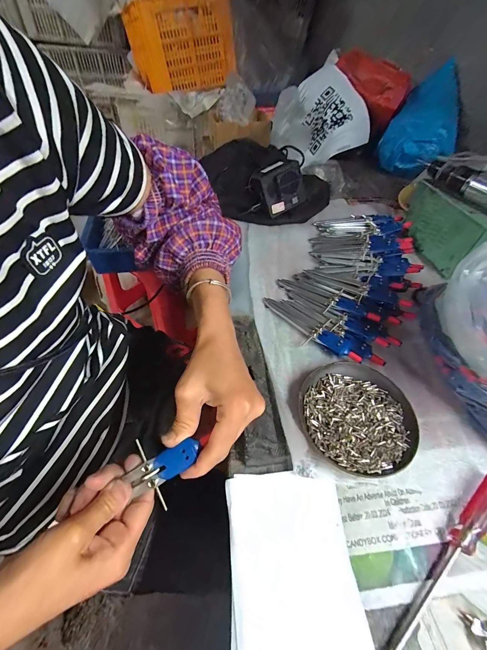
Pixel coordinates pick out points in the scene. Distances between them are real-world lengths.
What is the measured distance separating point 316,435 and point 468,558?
0.486 feet

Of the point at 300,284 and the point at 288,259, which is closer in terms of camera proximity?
the point at 300,284

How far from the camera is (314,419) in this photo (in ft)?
0.941

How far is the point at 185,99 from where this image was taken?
979mm

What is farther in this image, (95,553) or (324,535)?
(324,535)

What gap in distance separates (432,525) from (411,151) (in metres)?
0.793

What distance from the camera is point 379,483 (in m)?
0.261

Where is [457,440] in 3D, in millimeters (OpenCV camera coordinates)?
(226, 122, 294)

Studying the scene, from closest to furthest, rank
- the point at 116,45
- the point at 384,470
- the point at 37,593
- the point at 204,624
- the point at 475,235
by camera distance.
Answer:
1. the point at 37,593
2. the point at 384,470
3. the point at 475,235
4. the point at 204,624
5. the point at 116,45

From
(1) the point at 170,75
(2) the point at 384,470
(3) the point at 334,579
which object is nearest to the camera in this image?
(3) the point at 334,579

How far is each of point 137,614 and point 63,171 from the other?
2.984ft

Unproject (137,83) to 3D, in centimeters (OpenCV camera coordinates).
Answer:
(-42.0, -96.1, 110.7)

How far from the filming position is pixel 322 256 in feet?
1.553

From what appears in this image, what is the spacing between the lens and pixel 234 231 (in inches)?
13.08

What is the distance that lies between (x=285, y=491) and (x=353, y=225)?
0.472m

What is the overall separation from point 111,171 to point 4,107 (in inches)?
3.56

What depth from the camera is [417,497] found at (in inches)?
10.09

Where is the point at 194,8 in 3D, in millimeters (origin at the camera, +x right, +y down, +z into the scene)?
(-157, -1011, 890)

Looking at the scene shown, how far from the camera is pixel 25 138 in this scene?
0.170 meters

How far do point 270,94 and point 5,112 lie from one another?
1.210 m

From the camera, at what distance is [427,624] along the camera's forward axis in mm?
204

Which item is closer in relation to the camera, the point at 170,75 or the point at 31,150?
the point at 31,150

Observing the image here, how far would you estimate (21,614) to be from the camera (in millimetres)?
167
